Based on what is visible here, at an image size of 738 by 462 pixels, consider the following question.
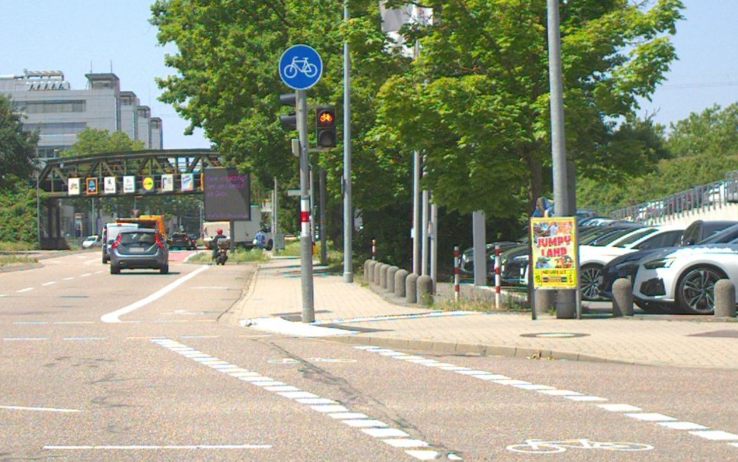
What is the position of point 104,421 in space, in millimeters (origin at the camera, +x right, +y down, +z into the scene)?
(-1828, 1309, 16726)

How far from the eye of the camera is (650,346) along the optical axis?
25077 millimetres

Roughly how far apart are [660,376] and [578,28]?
938 centimetres

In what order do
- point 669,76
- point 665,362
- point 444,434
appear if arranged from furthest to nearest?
1. point 669,76
2. point 665,362
3. point 444,434

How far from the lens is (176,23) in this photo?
7903cm

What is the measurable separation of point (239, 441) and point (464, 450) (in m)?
1.52

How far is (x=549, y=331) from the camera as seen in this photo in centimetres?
2750

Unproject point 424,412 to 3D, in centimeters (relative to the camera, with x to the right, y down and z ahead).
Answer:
(40, 129, 1746)

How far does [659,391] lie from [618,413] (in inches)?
84.7

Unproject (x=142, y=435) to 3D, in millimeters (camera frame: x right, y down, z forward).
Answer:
(-1480, 1323, 15809)

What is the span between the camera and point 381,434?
1569 cm

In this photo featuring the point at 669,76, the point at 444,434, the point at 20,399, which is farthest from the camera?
the point at 669,76

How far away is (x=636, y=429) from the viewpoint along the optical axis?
52.9 feet

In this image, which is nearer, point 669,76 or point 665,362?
point 665,362

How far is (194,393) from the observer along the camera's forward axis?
19493 millimetres

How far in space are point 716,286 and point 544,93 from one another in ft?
12.6

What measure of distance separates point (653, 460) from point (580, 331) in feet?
43.5

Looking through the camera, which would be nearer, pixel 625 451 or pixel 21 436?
pixel 625 451

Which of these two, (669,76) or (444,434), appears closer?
(444,434)

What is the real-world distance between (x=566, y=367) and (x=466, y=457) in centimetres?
882

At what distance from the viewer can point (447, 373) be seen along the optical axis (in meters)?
21.7

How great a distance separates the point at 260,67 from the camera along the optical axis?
6462 cm

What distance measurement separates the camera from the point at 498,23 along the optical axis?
3351 centimetres
